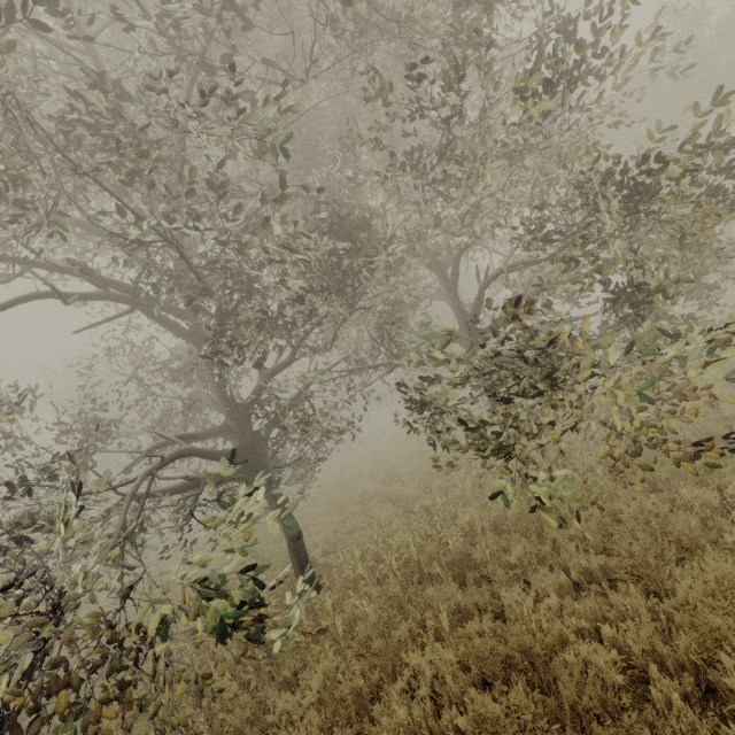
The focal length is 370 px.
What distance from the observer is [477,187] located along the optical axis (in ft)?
17.4

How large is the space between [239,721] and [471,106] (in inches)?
544

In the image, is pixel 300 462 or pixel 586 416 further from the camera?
pixel 300 462

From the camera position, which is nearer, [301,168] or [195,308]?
[195,308]

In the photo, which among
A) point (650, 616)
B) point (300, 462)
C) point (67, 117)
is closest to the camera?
point (650, 616)

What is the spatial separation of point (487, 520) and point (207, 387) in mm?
9355

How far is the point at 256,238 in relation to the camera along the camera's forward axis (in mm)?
5766

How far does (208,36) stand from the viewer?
5.02 m

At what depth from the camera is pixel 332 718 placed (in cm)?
429

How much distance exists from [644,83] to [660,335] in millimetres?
14074

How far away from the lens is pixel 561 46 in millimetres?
4336

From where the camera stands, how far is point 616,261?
15.5ft

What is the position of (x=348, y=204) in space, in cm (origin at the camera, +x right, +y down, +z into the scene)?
(-43, -369, 835)

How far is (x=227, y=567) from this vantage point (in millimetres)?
3246

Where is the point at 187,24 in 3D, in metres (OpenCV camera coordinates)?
(-2.32, -4.42, 4.74)

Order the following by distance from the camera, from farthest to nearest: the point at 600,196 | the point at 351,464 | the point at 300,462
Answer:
the point at 351,464 > the point at 300,462 > the point at 600,196

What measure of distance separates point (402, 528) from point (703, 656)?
5.44 metres

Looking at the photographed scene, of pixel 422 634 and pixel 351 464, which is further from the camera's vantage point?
pixel 351 464

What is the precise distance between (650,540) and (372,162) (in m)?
7.58

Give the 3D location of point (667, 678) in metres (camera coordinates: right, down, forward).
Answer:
(2.50, 2.58, 3.06)

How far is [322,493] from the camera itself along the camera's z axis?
17188 millimetres

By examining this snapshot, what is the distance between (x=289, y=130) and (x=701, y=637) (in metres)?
10.3
